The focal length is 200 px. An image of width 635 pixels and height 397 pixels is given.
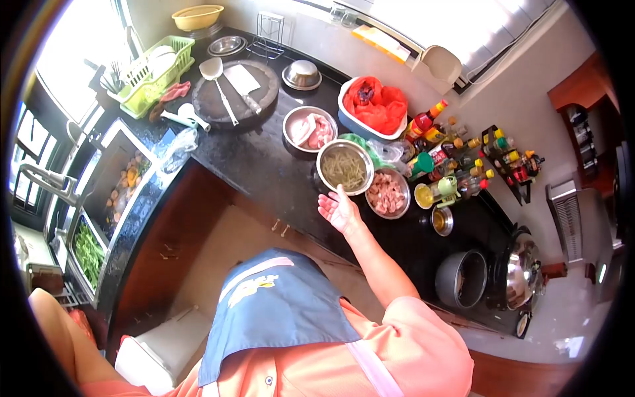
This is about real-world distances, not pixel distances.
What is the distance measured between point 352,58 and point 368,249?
2.349ft

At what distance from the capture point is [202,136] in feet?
2.047

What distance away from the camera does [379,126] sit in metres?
0.659

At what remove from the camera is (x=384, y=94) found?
717 millimetres

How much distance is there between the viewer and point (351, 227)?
1.631 ft

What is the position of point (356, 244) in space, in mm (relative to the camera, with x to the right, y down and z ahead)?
(87, 126, 488)

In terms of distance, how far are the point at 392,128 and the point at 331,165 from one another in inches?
10.36

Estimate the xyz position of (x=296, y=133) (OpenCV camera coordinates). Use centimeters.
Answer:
(-8.4, -20.8, 67.9)

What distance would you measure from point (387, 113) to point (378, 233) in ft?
1.424

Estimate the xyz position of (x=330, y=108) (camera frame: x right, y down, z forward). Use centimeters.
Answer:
(4.1, -38.5, 86.2)

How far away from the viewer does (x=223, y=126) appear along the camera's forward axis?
644 millimetres

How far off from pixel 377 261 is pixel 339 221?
0.146 meters

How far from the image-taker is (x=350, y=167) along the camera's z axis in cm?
68.4

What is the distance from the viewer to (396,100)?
0.681m

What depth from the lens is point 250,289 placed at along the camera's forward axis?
325 mm

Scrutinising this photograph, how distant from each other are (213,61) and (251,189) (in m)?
0.553

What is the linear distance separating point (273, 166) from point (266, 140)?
115 millimetres

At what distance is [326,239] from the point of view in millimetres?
635
